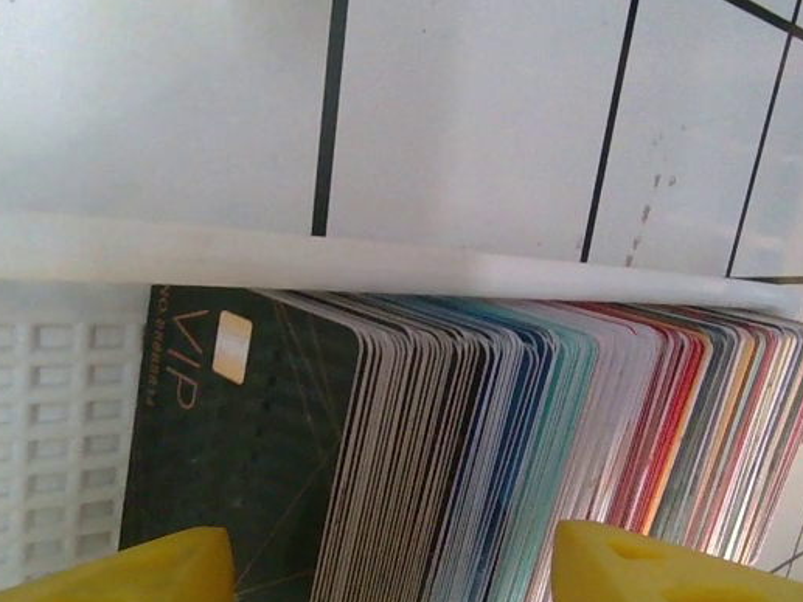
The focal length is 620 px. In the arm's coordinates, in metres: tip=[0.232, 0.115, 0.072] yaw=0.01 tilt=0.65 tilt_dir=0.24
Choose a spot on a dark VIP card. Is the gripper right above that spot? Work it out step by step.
Dark VIP card: pixel (229, 447)
Where the gripper would land: (376, 544)
Error right in the picture ≈ -0.012 m
Error up in the picture ≈ 0.009 m
Picture right, in the arm's axes = (cos(yaw), sin(yaw)) = (cos(0.01), sin(0.01)) = (1.000, 0.010)
Picture up, in the arm's axes = (-sin(yaw), cos(yaw)) = (-0.010, 1.000)
Move = error right * picture right + error up * picture up = -0.012 * (1.000, 0.010) + 0.009 * (-0.010, 1.000) = (-0.012, 0.009) m
Goal = tip + move = (0.232, 0.115) + (-0.012, 0.009) = (0.220, 0.124) m
Distance to move = sqrt((-0.012)^2 + 0.009^2) = 0.015 m
Lined up (within 0.02 m)? 0.015 < 0.02, so yes
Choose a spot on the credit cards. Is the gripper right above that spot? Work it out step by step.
Credit cards: pixel (531, 464)
Where the gripper would land: (376, 544)
Error right in the picture ≈ 0.036 m
Error up in the picture ≈ 0.001 m
Picture right, in the arm's axes = (cos(yaw), sin(yaw)) = (cos(0.01), sin(0.01)) = (1.000, 0.010)
Picture up, in the arm's axes = (-sin(yaw), cos(yaw)) = (-0.010, 1.000)
Move = error right * picture right + error up * picture up = 0.036 * (1.000, 0.010) + 0.001 * (-0.010, 1.000) = (0.036, 0.001) m
Goal = tip + move = (0.232, 0.115) + (0.036, 0.001) = (0.268, 0.116) m
Distance to move = sqrt(0.036^2 + 0.001^2) = 0.036 m
Lined up (within 0.02 m)? 0.036 >= 0.02, so no
